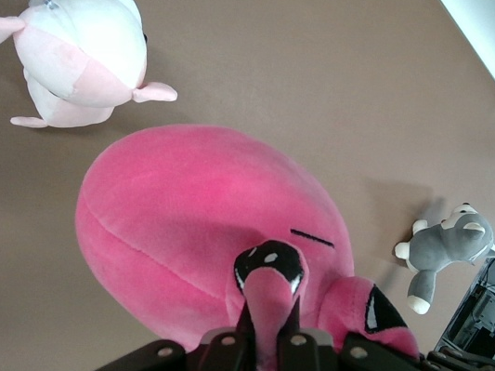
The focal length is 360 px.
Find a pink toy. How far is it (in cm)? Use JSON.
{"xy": [200, 221], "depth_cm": 18.5}
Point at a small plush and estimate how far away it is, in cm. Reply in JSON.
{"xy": [463, 237], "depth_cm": 74.2}
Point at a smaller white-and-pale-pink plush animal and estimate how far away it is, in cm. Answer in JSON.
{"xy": [80, 38], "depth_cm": 29.1}
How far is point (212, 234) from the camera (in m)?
0.183
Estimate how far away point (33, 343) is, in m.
0.491
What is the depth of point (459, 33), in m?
0.743
